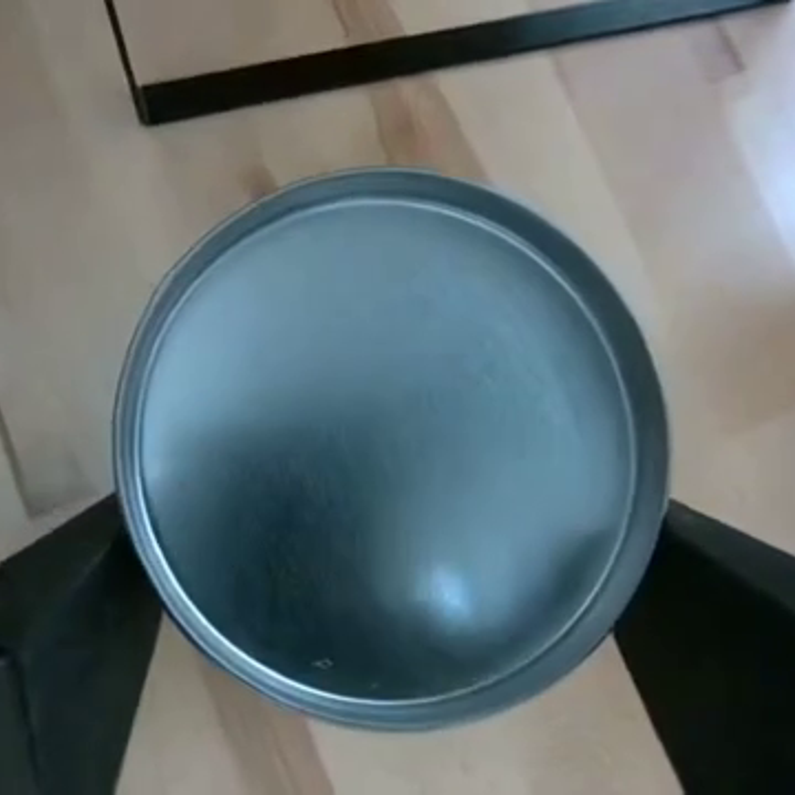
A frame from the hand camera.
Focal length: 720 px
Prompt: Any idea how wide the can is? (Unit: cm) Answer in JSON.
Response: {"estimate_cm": 7}

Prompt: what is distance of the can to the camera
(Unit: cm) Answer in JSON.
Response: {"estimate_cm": 9}

